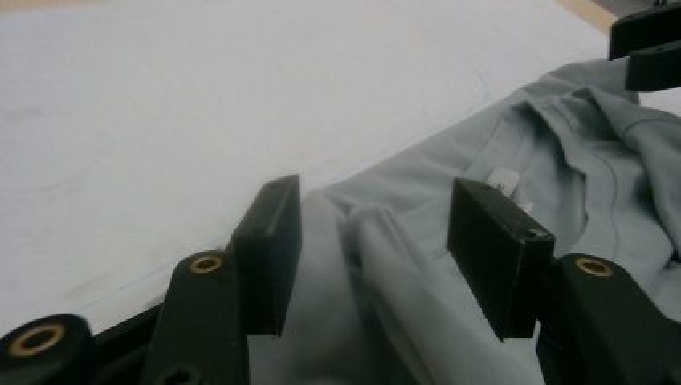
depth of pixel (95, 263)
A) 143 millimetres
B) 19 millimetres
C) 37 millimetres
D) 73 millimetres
A)
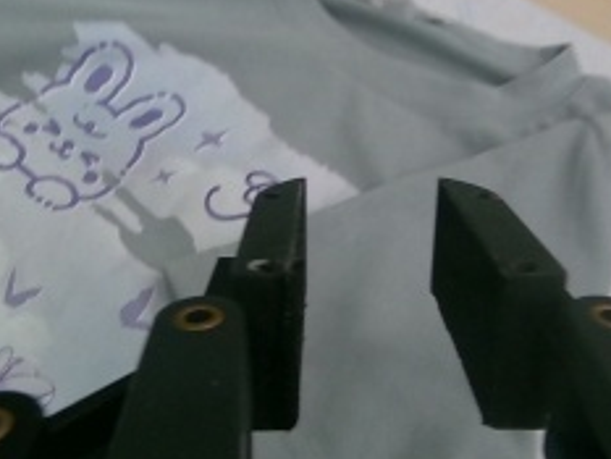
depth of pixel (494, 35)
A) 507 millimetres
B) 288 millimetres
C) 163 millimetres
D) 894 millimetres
B)
